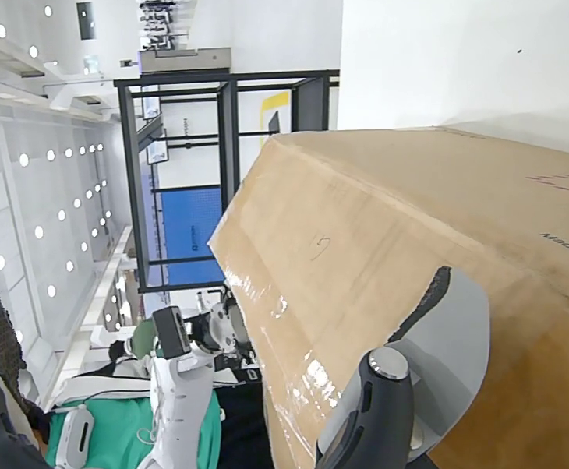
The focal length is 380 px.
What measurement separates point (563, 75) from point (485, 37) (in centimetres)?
8.1

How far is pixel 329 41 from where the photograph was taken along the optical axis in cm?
210.5

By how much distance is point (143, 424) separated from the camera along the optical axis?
0.783 m

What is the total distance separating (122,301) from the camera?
568.0 cm

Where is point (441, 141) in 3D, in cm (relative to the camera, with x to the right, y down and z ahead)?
(11.9, -7.2, 31.5)

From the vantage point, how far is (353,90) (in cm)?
52.7

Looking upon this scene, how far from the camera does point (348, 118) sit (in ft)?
1.806

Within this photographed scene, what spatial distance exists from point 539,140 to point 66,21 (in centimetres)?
657.7

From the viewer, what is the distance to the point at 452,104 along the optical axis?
1.194ft

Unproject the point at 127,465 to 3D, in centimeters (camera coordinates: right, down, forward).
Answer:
(-33.9, 50.2, 73.3)

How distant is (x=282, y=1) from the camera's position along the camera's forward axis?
270.9cm

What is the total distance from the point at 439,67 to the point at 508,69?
0.265 ft

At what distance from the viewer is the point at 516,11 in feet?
0.953

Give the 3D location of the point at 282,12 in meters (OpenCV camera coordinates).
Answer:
(-0.032, -1.575, 2.729)

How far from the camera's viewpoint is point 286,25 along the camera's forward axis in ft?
8.832
